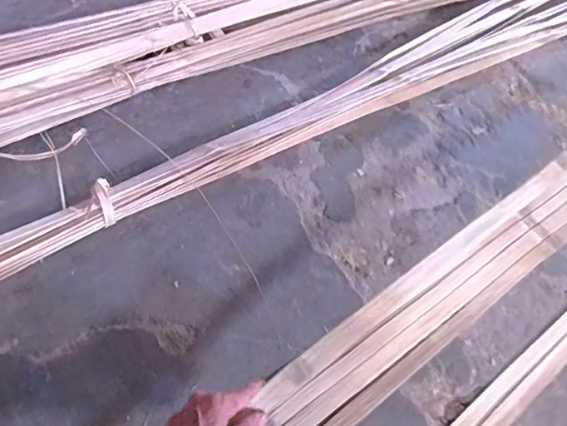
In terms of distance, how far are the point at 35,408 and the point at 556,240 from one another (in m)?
0.778

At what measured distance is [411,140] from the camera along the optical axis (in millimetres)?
902

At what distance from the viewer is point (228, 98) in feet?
2.806

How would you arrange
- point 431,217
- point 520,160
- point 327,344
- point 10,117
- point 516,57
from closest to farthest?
point 327,344
point 10,117
point 431,217
point 520,160
point 516,57

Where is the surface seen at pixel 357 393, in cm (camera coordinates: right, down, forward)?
(8.6, 21.8, 63.1)

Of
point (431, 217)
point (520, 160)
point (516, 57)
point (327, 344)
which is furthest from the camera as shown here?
point (516, 57)

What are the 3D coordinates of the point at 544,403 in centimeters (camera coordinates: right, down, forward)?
(32.1, 23.6, 68.1)

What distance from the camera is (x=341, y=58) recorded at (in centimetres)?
97.5

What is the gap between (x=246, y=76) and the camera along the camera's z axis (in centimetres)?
88.7

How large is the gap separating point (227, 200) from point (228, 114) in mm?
184

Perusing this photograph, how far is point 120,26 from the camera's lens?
2.683 ft

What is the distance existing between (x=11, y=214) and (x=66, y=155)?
131 mm

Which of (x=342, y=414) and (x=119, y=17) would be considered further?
(x=119, y=17)

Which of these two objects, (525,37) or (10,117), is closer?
(10,117)

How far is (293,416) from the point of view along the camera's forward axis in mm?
601

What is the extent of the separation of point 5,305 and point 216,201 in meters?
0.320

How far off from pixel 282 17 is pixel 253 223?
437mm

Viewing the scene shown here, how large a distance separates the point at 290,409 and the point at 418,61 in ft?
2.247

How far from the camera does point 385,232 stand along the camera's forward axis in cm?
78.7

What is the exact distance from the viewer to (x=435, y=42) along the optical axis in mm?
1019

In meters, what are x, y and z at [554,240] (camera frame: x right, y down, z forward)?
(0.414, 0.038, 0.826)

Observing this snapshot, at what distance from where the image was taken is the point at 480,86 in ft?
3.291

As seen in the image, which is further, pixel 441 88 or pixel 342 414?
pixel 441 88
